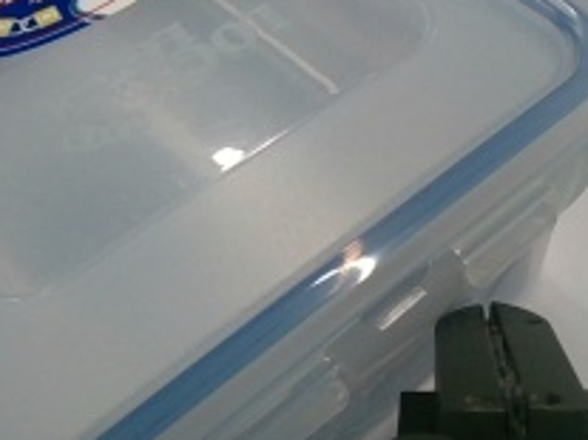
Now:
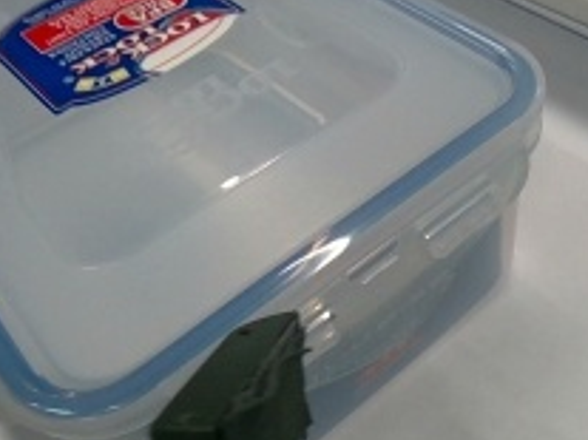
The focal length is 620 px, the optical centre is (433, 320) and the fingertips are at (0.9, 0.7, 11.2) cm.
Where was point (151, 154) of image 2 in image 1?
[94, 131]
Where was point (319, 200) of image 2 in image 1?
[331, 202]
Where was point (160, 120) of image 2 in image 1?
[105, 83]
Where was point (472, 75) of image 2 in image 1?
[524, 37]
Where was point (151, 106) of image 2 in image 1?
[92, 63]
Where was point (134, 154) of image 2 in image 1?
[70, 131]
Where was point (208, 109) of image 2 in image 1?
[171, 70]
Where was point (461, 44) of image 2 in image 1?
out of view
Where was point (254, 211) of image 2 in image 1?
[237, 218]
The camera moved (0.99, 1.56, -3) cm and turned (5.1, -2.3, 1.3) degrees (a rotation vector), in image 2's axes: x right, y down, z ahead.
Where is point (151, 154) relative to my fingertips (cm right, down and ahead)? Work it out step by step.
Same point in image 1: (94, 131)
Lens distortion: small
With the camera's turn undone = (94, 131) rotated by (-5.1, 2.3, -1.3) degrees = (129, 200)
Disparity in y = 200 − 154 = 46 px
Pixels from centre = 200 − 320 = -120 px
Depth = (focal length × move down − pixels from centre × move ahead) ÷ disparity = (620 × 1.56 − (-120) × (-3)) ÷ 46 = (967.2 − 360) ÷ 46 = 607.2 ÷ 46 = 13.2 cm
Right of the camera = (x − centre x) × depth ÷ focal length = (151 − 433) × 13.2 ÷ 620 = -6.0 cm
Down from the camera = (y − centre y) × depth ÷ focal length = (154 − 320) × 13.2 ÷ 620 = -3.5 cm
From the fingertips = (right, down, depth) − fingertips = (-6.0, -3.5, 13.2) − (0.9, 0.7, 11.2) = (-6.9, -4.2, 2.0) cm
Is that point where the fingertips would close? no
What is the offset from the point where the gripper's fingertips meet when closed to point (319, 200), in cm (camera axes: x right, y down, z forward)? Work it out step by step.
Same point in image 1: (331, 202)
Lens distortion: small
With the camera's turn undone = (331, 202) rotated by (-5.1, 2.3, -1.3) degrees = (356, 261)
Disparity in y = 261 − 200 = 61 px
Pixels from centre = 261 − 320 = -59 px
Depth = (focal length × move down − pixels from centre × move ahead) ÷ disparity = (620 × 1.56 − (-59) × (-3)) ÷ 61 = (967.2 − 177) ÷ 61 = 790.2 ÷ 61 = 13.0 cm
Right of the camera = (x − centre x) × depth ÷ focal length = (319 − 433) × 13.0 ÷ 620 = -2.4 cm
Down from the camera = (y − centre y) × depth ÷ focal length = (200 − 320) × 13.0 ÷ 620 = -2.5 cm
From the fingertips = (right, down, depth) − fingertips = (-2.4, -2.5, 13.0) − (0.9, 0.7, 11.2) = (-3.3, -3.2, 1.8) cm
Is that point where the fingertips would close? no
